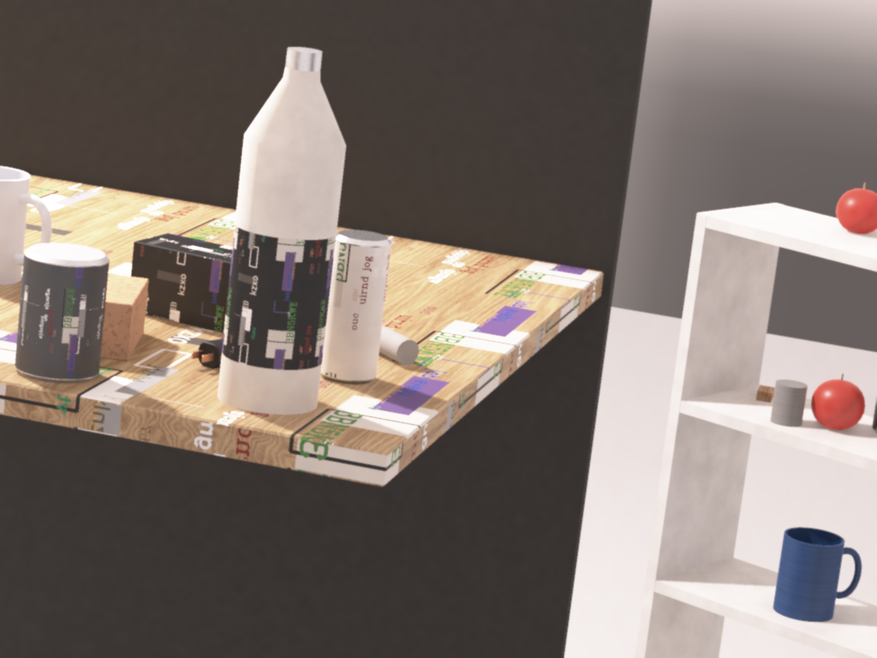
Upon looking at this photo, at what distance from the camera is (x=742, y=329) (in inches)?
161.38

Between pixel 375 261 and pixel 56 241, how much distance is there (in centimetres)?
59.1

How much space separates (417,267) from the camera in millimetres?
3132

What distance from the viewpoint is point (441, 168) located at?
325.5 centimetres

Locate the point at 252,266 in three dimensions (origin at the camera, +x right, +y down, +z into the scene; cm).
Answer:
(-15.9, -5.4, 244.5)

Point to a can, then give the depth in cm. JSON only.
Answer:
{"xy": [62, 313], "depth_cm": 246.6}

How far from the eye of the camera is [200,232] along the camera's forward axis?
3.180m

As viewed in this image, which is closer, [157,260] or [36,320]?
[36,320]

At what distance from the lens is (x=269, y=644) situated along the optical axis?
3424 millimetres

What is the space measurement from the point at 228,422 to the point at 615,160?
0.903 m

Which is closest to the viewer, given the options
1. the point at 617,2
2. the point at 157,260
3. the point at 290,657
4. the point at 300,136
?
the point at 300,136

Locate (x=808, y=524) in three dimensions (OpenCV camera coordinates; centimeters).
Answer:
(70.8, 37.4, 546.5)

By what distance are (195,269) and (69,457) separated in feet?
2.525

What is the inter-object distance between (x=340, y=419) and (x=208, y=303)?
308 mm

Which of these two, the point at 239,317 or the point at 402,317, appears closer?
the point at 239,317

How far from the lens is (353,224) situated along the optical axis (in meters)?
3.295

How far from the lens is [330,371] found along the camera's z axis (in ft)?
8.524

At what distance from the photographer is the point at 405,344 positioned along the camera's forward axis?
8.812ft
